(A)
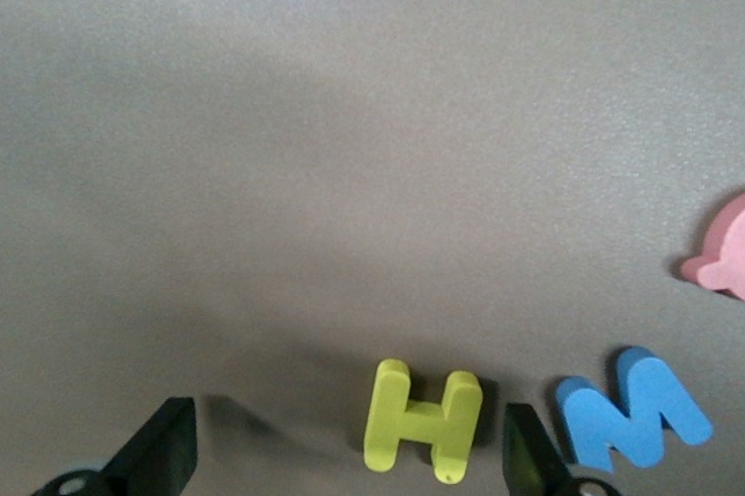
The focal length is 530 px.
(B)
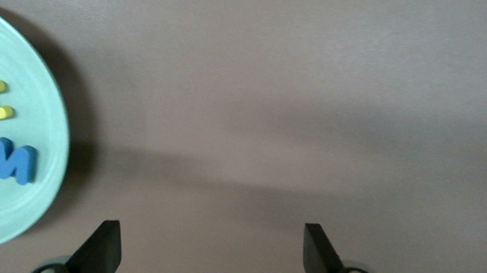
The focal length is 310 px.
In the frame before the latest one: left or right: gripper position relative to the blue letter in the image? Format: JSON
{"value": "left"}
